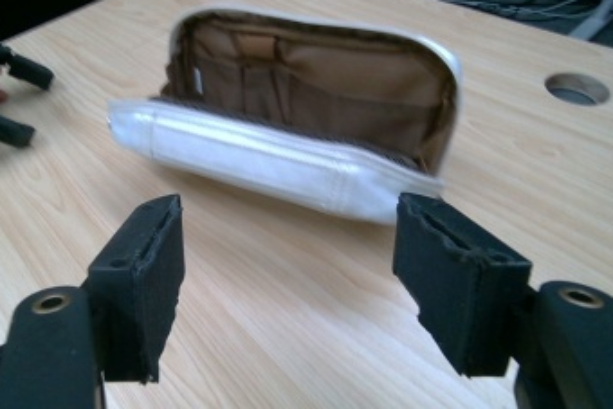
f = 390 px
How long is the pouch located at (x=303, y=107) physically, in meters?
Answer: From one end to the other, the pouch located at (x=303, y=107) is roughly 0.213 m.
